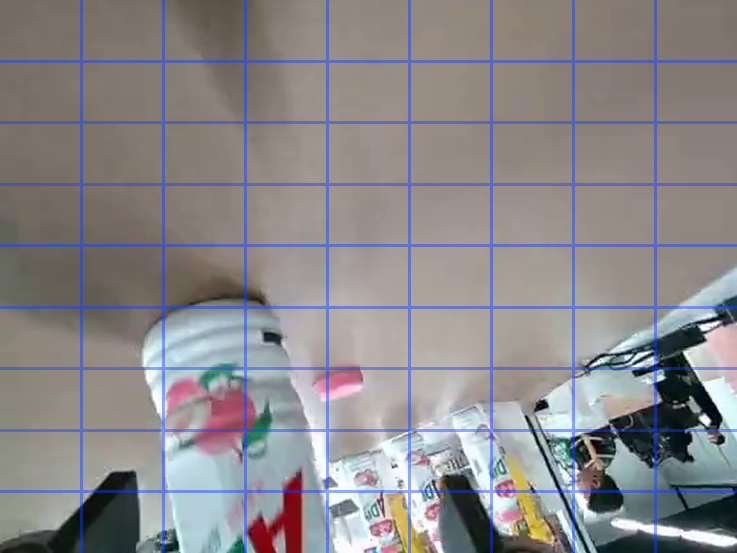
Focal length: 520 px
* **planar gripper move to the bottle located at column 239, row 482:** 2.2 cm to the left, 1.7 cm down
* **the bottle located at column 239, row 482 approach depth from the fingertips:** 3.6 cm
